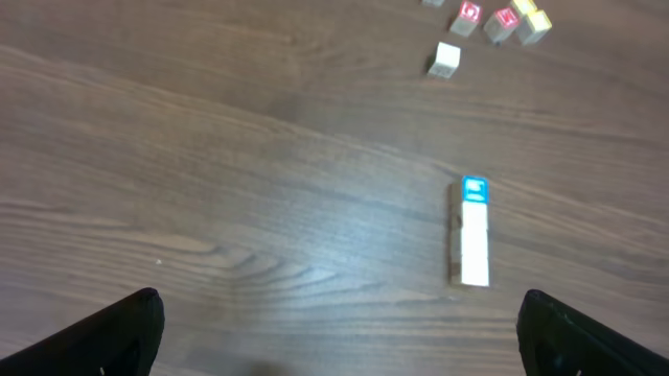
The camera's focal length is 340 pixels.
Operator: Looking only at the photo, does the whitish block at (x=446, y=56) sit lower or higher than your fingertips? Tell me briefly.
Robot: The whitish block at (x=446, y=56) is higher in the photo.
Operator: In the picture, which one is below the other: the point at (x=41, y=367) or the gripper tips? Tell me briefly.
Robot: In the picture, the point at (x=41, y=367) is below the gripper tips.
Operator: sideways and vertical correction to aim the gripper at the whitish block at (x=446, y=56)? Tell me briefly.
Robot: About 0.142 meters right and 0.033 meters up.
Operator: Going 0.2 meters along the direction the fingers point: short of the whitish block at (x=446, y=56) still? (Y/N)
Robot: Y
